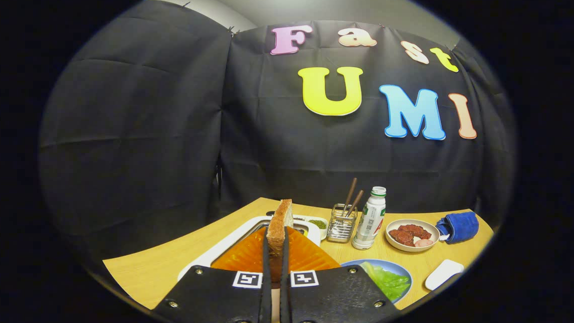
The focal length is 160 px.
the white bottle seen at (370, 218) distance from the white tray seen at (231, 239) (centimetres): 32.5
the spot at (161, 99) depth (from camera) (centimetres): 47.3
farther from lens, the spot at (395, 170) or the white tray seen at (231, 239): spot at (395, 170)
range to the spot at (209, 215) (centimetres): 81.5
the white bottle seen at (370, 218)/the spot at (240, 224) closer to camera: white bottle seen at (370, 218)
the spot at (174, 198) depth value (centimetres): 59.6
